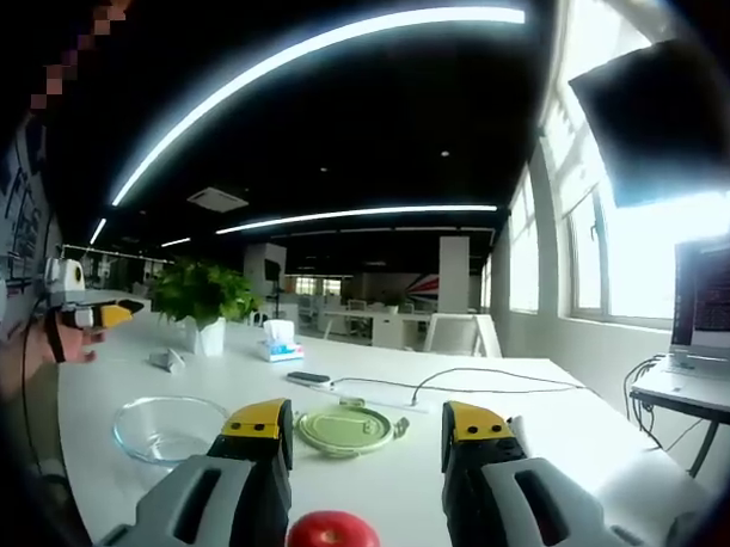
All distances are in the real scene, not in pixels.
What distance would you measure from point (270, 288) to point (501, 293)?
14.340ft

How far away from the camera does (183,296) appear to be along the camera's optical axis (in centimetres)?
59.8

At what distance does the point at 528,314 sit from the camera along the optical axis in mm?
2420

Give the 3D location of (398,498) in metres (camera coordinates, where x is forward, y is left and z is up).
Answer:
(0.198, -0.036, -0.251)

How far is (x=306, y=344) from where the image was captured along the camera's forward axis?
1.111 m

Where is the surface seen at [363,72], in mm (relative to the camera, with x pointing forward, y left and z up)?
(1652, 23, 1717)

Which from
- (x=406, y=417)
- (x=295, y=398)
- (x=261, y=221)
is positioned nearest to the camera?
(x=406, y=417)

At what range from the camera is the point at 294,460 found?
0.264 metres

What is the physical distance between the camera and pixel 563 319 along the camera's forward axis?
4.872 ft

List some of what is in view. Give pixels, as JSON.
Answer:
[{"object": "desk", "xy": [574, 432]}, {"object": "tomato", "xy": [332, 539]}]

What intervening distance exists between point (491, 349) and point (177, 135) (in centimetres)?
332.9

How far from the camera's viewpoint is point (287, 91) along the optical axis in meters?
1.803

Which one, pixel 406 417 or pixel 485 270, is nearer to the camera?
pixel 406 417

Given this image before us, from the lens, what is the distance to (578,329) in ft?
3.965

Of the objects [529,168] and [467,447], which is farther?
[529,168]

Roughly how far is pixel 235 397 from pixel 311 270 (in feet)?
16.395

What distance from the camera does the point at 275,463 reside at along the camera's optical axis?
0.060m

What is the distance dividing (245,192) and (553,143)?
409.0cm
